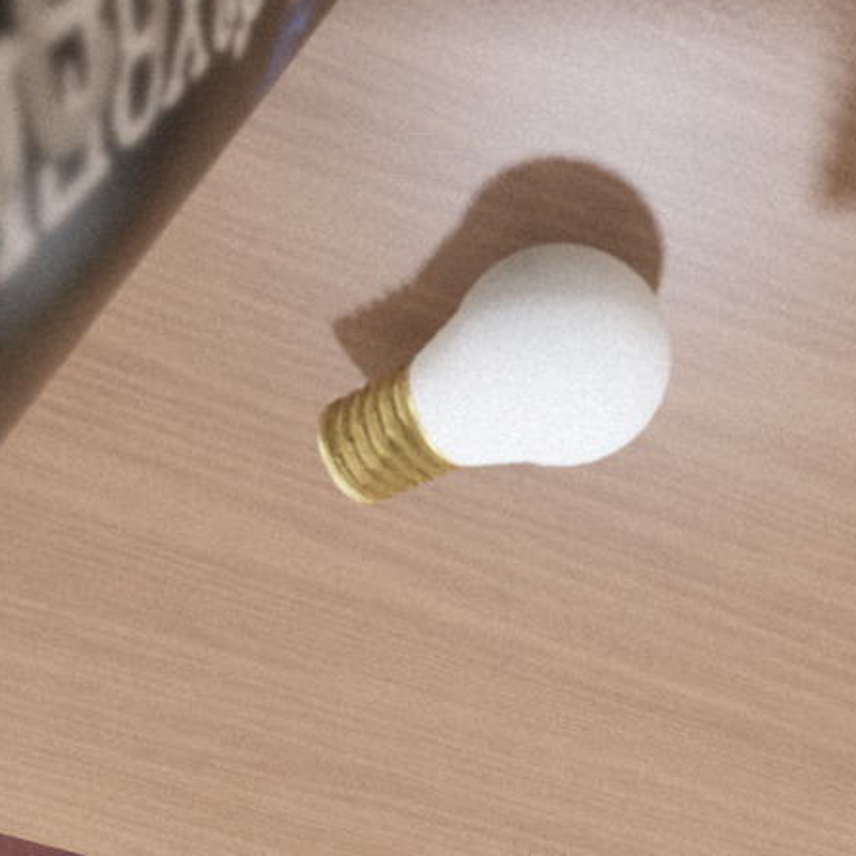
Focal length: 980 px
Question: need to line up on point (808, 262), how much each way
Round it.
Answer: 5 cm right and 1 cm up

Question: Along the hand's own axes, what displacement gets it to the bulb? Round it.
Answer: 1 cm right, 1 cm up and 2 cm forward

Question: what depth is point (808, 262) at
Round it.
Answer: 14 cm

